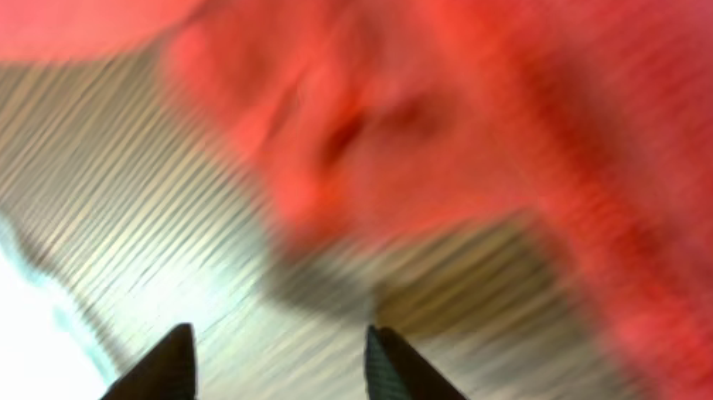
lateral correction for the red garment seen at (435,136): Right by 2.7 centimetres
Cam-frame fingertip up/down to face the red garment seen at (435,136): Up
